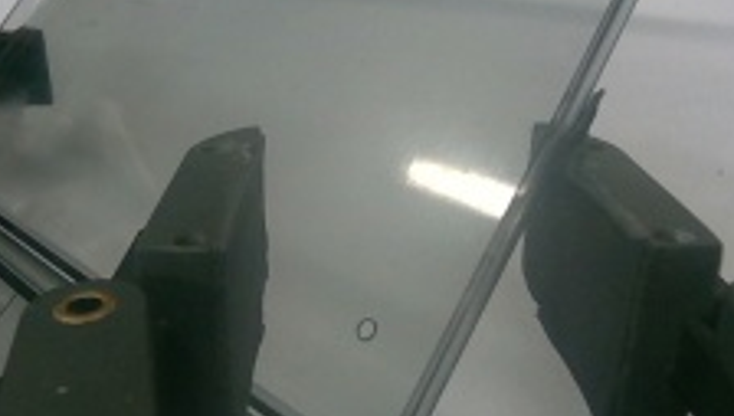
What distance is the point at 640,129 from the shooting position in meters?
0.144

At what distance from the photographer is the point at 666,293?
0.245 ft

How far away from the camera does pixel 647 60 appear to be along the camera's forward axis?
153 mm

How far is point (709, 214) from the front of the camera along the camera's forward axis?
128 mm

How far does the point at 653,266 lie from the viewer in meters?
0.074

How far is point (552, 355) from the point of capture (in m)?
0.126

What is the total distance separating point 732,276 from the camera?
0.120m

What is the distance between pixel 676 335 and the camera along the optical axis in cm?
7.6
